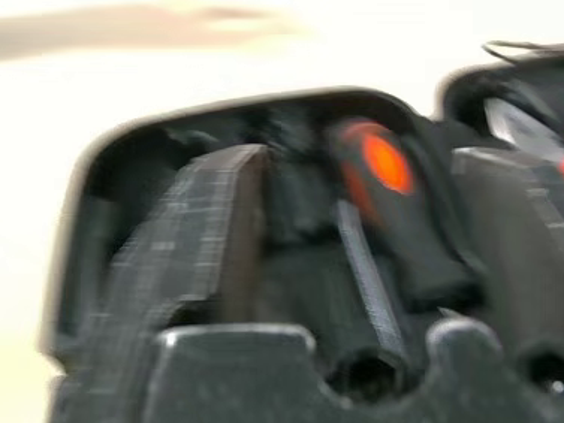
- What is the depth value of point (392, 144)? Round it.
- 24 cm.
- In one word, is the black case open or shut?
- Open
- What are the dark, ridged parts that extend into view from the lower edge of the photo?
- Gripper fingers
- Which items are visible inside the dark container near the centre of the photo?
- An orange-and-black object and a thin metal rod
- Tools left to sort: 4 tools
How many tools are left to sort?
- 4 tools
- depth of the spot at pixel (395, 205)
Round it.
- 21 cm.
- Estimate depth: point (474, 85). Round it.
- 26 cm.
